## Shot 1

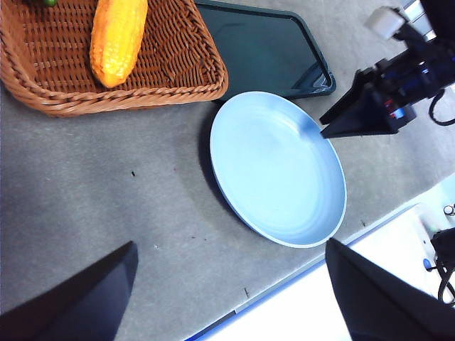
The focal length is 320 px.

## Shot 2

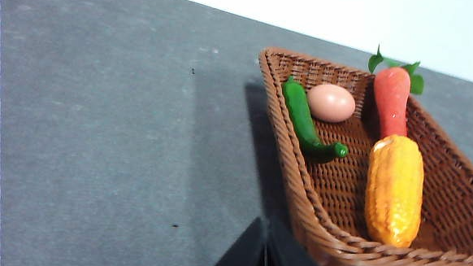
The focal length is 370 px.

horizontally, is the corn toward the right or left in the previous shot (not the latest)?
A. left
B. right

A.

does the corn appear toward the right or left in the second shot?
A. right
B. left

A.

